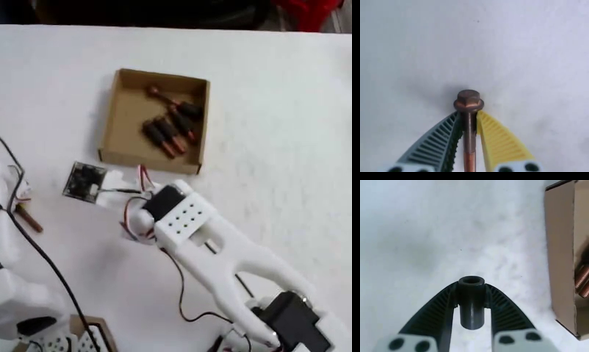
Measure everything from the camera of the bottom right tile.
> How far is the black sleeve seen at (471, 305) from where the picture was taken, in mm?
121 millimetres
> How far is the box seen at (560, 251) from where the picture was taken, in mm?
162 millimetres
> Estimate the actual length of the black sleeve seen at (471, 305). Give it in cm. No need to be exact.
4 centimetres
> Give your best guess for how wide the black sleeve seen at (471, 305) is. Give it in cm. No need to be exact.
2 centimetres
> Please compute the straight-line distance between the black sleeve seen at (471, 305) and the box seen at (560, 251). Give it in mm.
106 millimetres
